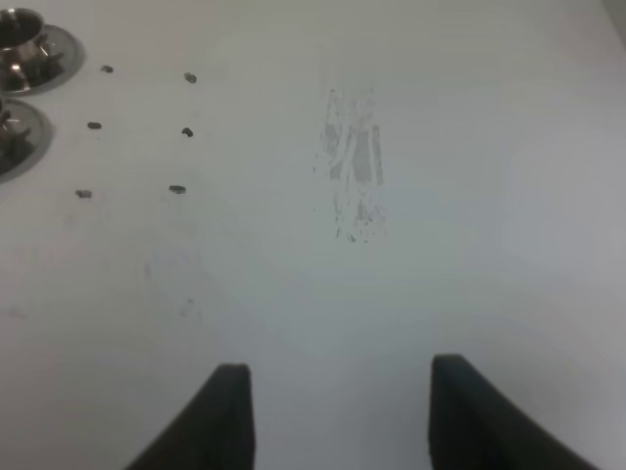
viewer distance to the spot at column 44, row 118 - 48.2 centimetres
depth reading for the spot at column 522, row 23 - 60.2 centimetres
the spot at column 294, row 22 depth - 58.1 centimetres
